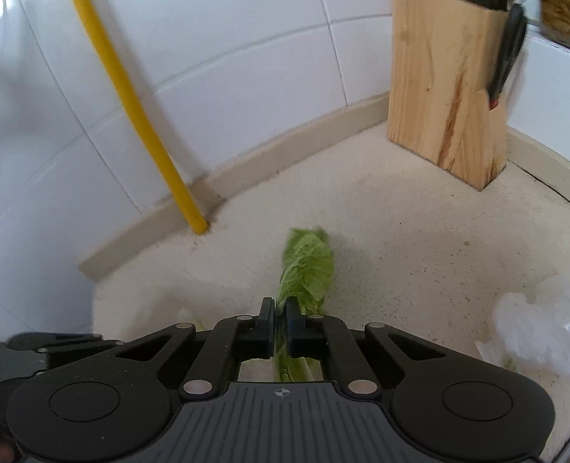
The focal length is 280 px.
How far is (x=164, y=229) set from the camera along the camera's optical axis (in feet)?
1.120

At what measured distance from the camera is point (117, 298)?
0.294 meters

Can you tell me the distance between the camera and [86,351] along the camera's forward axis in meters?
0.150

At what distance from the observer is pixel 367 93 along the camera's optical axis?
1.239 ft

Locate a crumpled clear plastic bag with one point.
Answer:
(537, 331)

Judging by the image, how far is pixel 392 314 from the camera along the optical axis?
0.198m

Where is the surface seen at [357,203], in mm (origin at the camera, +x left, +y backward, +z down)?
(-77, -292, -30)

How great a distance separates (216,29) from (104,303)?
35.2cm

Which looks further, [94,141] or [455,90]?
[94,141]

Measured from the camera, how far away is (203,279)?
0.277 meters

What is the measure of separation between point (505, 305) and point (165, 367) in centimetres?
23.1

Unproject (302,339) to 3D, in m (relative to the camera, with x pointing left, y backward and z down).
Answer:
(-0.006, -0.090, 0.036)

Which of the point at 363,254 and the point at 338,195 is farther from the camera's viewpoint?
the point at 338,195

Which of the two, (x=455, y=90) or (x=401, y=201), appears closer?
(x=455, y=90)

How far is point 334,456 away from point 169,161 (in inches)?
12.21

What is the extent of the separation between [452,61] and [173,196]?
32.9 centimetres

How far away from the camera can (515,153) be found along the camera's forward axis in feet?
0.835

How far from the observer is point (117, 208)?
31.2cm
